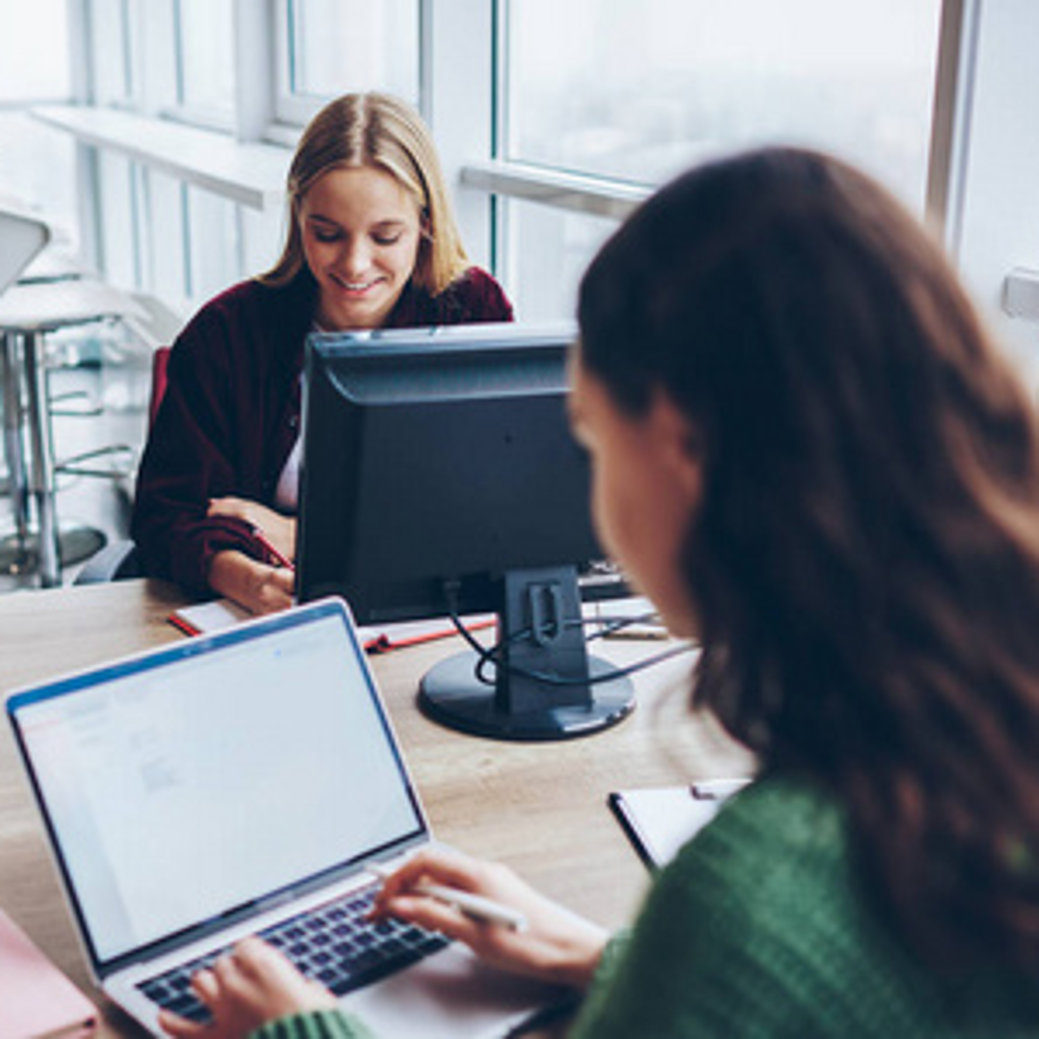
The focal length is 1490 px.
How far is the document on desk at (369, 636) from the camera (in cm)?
169.1
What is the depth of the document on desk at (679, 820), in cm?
126.7
